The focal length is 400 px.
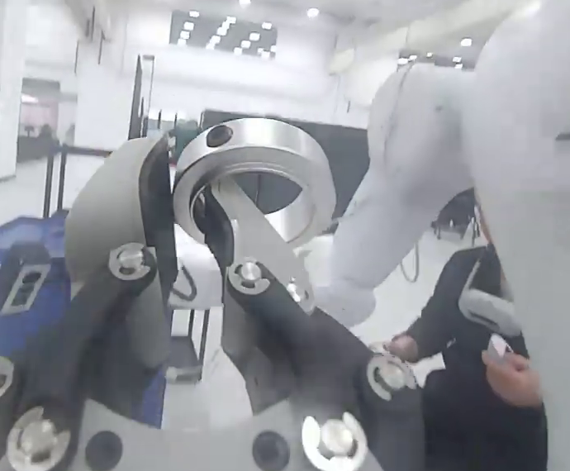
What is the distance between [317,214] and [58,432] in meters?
0.098

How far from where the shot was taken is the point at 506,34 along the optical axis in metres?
0.263

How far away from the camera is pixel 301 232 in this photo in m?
0.143

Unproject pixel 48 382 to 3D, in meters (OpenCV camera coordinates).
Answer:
(-0.041, 0.027, 0.066)

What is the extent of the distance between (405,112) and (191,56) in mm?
6912

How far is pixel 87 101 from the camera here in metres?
5.966

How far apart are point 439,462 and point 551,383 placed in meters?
0.836

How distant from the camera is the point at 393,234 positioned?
49.8 cm

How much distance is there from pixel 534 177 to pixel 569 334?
94 millimetres

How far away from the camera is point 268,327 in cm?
8.7

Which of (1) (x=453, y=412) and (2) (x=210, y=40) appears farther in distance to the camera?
(2) (x=210, y=40)

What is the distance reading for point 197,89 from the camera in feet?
21.374

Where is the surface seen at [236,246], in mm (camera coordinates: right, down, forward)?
(-13, 3, 108)

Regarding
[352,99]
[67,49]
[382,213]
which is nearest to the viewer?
[382,213]

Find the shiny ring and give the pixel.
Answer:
(275,136)

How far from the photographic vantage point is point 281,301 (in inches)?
3.60

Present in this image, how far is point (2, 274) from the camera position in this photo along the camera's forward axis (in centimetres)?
33.2

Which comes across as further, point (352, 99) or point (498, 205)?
point (352, 99)
